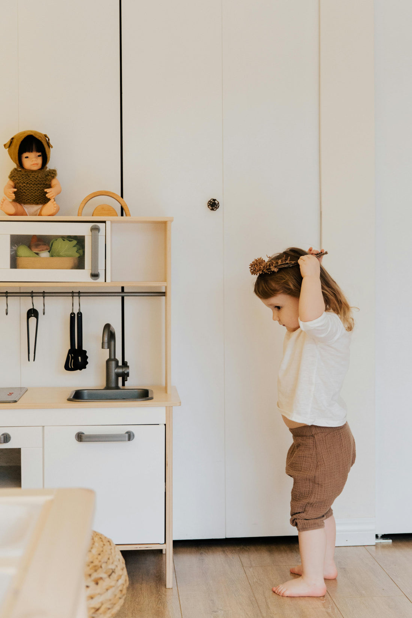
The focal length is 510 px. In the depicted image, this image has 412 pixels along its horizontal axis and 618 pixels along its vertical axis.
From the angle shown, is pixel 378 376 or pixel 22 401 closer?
pixel 22 401

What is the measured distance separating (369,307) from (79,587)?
6.66ft

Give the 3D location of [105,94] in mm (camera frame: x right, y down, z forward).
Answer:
(-448, -953, 2273)

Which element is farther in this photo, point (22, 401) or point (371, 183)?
point (371, 183)

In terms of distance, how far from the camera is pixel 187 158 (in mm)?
2303

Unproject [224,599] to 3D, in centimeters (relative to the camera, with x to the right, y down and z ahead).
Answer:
(7, 105, 185)

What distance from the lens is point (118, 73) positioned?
7.47ft

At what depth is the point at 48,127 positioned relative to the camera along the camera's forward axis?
226cm

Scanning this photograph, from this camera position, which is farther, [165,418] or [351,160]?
[351,160]

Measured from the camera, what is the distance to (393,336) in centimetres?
238

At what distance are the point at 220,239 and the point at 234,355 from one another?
528mm

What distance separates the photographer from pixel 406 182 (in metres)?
2.38

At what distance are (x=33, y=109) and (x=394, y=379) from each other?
2031mm

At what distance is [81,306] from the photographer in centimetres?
229

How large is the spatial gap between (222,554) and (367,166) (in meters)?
1.83

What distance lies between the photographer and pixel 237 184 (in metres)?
2.32

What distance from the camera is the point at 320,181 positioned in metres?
2.35

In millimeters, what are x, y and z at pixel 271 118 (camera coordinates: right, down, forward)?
(299, -868, 2332)

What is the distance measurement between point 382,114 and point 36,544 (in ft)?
7.72

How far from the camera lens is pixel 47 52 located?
225 centimetres

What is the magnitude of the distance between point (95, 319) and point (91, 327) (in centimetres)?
4
